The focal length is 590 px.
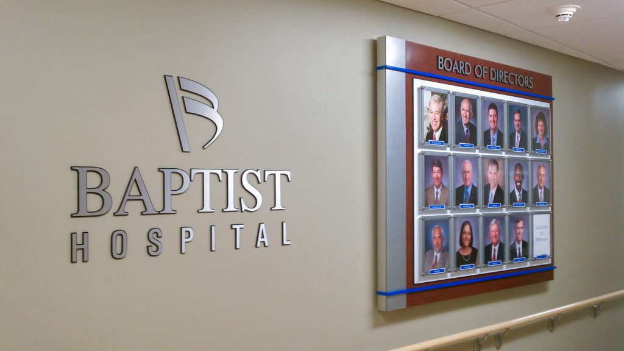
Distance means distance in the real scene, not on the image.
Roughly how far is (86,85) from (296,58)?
4.09 ft

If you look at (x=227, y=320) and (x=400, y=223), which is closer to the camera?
(x=227, y=320)

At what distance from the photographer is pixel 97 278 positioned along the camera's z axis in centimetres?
259

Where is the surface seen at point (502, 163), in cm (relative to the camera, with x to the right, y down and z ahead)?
(150, -10, 463)

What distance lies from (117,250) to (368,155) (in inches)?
68.2

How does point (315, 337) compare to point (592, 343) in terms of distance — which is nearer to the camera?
point (315, 337)

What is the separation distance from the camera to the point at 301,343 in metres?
3.36

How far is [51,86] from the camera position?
249 centimetres

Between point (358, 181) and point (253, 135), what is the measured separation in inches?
33.4

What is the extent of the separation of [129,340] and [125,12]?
1.51 meters

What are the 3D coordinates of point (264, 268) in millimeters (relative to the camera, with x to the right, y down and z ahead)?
(-257, 506, 3207)

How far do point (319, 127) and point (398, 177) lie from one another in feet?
2.23

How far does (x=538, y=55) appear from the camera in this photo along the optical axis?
5.16 metres

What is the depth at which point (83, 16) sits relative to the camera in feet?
8.50

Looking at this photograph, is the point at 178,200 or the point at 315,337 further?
the point at 315,337

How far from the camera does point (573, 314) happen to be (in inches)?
215

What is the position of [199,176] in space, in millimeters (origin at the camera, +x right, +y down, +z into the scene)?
(-564, 5, 2955)

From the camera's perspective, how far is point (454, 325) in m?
4.27

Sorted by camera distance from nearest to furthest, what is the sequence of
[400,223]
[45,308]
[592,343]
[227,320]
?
[45,308], [227,320], [400,223], [592,343]

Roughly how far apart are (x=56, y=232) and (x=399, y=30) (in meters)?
2.56

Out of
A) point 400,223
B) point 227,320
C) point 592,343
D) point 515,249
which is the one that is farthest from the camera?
point 592,343

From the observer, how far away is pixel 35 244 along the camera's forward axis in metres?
2.43

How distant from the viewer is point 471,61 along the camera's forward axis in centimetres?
438
